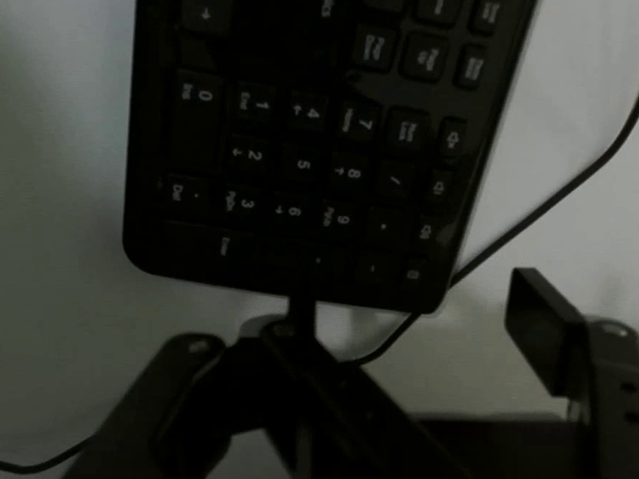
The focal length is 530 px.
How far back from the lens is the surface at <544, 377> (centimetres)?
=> 14.0 centimetres
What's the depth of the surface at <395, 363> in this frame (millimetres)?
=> 268 millimetres
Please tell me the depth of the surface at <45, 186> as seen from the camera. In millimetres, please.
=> 207 millimetres
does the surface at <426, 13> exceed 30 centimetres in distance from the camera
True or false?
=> false
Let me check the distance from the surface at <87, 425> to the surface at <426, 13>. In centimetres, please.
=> 23.4 centimetres
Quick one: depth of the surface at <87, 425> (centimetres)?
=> 25.3 centimetres
